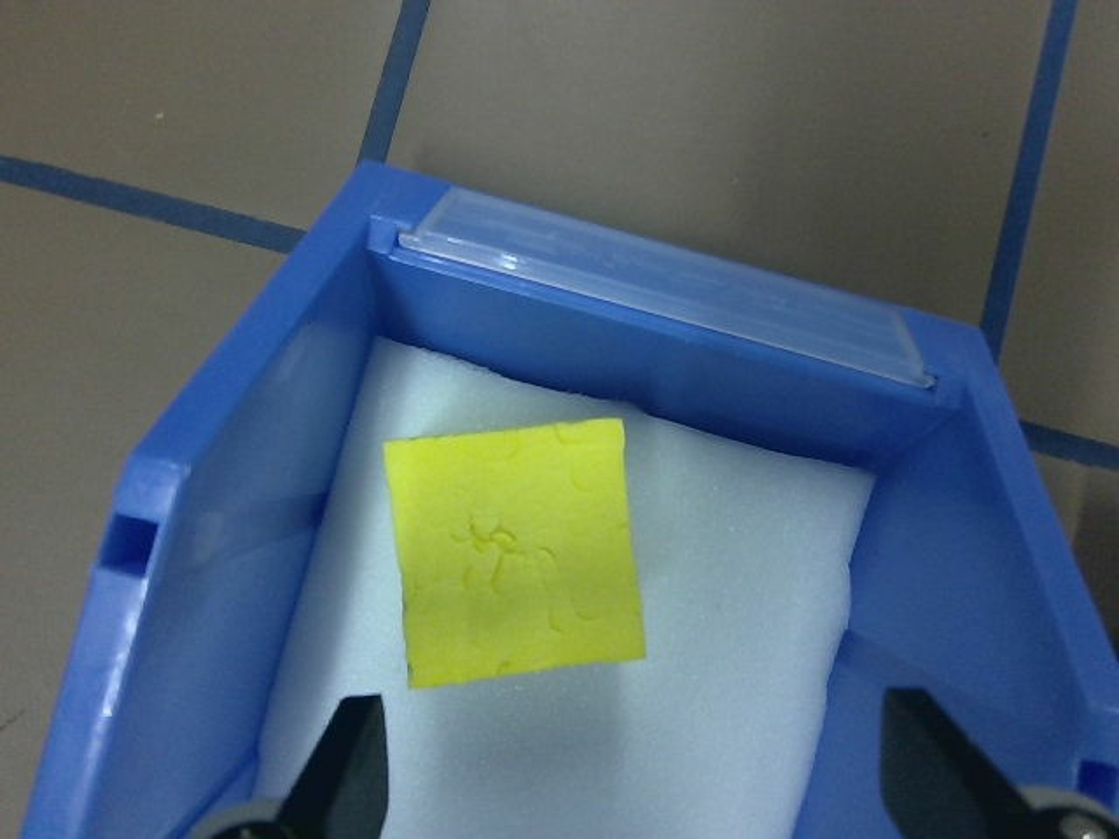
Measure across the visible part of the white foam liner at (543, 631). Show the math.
Physical size ≈ 16.8 cm
Opposite edges: (312, 568), (824, 709)
Apparent size = √((824 − 312)² + (709 − 568)²) = 531 px
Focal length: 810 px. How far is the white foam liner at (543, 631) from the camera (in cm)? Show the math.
Depth = focal length × physical size / apparent size = 810 × 16.8 / 531 = 25.6 cm
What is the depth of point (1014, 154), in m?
0.305
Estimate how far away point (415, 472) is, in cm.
20.1
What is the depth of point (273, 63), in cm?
29.1
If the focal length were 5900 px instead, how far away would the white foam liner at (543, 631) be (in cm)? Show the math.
Depth = focal length × physical size / apparent size = 5900 × 16.8 / 531 = 186.7 cm
